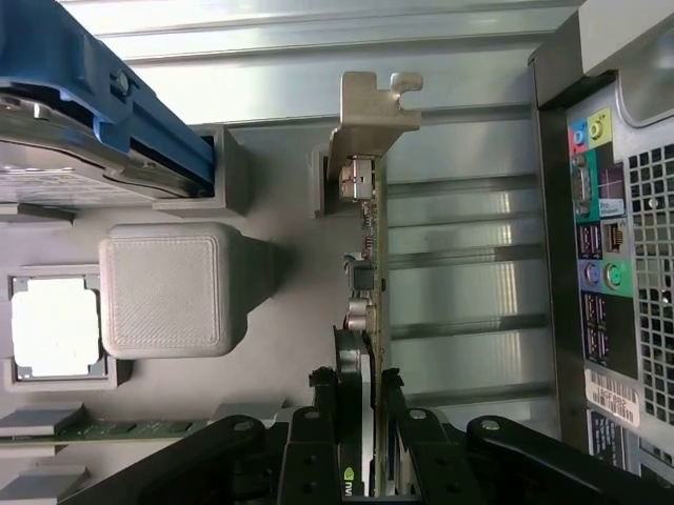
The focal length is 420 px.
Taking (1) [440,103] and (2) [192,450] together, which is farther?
(1) [440,103]

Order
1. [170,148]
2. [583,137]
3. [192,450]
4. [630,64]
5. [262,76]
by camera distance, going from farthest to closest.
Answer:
[262,76] → [583,137] → [630,64] → [170,148] → [192,450]

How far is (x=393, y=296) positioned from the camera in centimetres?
23.4

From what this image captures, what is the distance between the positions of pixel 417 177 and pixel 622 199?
98mm

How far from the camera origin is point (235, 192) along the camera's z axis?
20.1cm

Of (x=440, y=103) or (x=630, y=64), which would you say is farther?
(x=440, y=103)

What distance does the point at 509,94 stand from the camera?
0.757 feet

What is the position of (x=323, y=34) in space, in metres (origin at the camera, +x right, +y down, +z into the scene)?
(-0.007, -0.125, 0.230)

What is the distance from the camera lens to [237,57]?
23.0 centimetres

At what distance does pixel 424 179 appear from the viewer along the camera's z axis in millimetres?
232

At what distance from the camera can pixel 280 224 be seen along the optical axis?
0.227 metres

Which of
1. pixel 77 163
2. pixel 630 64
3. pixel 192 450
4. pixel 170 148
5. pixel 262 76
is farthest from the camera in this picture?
pixel 262 76

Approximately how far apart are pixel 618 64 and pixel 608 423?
0.177 metres

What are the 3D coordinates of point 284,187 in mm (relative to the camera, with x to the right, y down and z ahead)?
(-28, -38, 226)

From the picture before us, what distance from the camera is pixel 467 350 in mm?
235

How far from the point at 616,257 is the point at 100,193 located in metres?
0.225

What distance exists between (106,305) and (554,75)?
213 millimetres

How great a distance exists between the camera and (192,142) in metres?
0.159

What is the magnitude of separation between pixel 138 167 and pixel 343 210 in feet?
0.374

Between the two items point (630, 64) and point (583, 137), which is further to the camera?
point (583, 137)

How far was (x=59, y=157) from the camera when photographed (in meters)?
0.105

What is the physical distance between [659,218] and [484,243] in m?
0.084

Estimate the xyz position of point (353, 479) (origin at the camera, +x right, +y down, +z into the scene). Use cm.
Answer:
(0.6, 7.3, 13.6)
